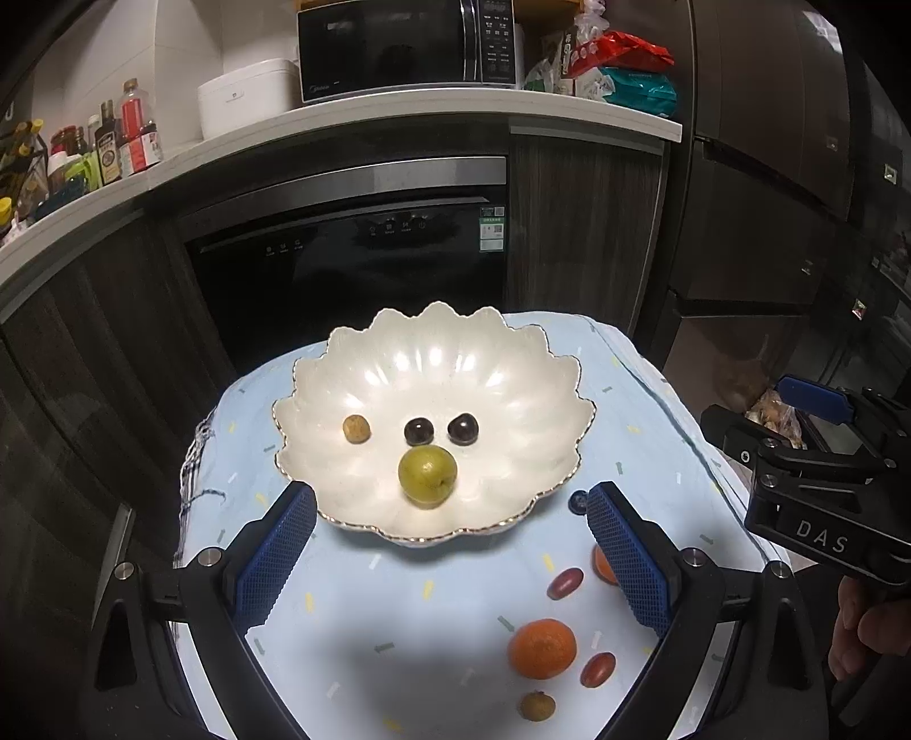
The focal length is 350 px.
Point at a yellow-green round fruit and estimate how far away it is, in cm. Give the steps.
Pixel: (428, 468)
Edge pixels: (427, 444), (427, 506)
Apparent size = 506 - 444 = 62 px
Real size ≈ 5.0 cm
Distance = focal length × real size / apparent size = 350 × 5.0 / 62 = 28.2 cm
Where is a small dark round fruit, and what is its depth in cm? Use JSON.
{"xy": [463, 427], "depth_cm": 32.3}
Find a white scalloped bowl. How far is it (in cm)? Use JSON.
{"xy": [438, 366], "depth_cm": 40.6}
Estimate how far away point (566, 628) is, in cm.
18.2
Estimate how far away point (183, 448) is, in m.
0.50
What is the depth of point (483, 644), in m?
0.20
